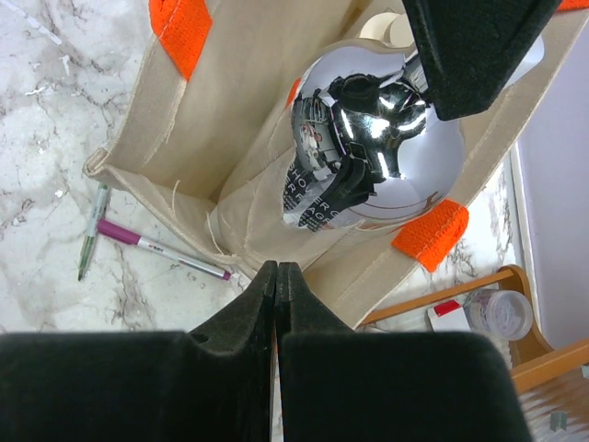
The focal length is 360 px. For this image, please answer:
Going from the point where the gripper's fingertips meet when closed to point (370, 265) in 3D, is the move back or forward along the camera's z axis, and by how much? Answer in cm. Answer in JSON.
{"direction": "forward", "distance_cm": 4.6}

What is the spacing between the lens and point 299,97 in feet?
0.417

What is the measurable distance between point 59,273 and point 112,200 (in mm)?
88

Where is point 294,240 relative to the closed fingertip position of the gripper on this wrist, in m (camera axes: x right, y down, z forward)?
(0.006, -0.010, 0.021)

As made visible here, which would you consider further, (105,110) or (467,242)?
(467,242)

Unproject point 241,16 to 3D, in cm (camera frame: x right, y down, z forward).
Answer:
(-3.3, -12.3, 21.5)

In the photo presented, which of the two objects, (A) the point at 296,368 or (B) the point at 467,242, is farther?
(B) the point at 467,242

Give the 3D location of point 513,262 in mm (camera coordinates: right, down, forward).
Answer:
(312, 58, 514)

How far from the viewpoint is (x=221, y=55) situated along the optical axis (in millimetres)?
209

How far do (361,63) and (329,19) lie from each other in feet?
0.854

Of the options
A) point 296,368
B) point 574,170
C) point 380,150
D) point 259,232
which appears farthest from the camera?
point 574,170

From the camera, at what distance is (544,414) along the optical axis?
32.6 centimetres

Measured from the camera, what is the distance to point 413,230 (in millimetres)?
188

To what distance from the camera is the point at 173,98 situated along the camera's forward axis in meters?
0.177

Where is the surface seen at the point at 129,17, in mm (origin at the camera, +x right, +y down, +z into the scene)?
(-174, -213, 373)

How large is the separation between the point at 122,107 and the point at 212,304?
0.227 meters

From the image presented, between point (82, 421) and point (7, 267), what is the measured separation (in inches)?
15.95

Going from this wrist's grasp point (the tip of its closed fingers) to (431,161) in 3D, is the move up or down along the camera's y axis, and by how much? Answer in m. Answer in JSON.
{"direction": "up", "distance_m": 0.038}

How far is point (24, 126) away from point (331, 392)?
0.426 meters

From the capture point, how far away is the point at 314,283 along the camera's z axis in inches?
7.93

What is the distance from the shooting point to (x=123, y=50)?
37.2 centimetres

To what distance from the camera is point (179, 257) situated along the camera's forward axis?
379mm

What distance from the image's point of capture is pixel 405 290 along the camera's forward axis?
46.3 centimetres

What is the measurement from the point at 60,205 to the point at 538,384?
0.482 meters

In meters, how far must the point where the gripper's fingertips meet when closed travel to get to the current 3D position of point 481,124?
0.148

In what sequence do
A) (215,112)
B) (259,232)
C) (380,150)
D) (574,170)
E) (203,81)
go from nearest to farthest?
(380,150), (259,232), (203,81), (215,112), (574,170)

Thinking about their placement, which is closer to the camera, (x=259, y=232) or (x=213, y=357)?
(x=213, y=357)
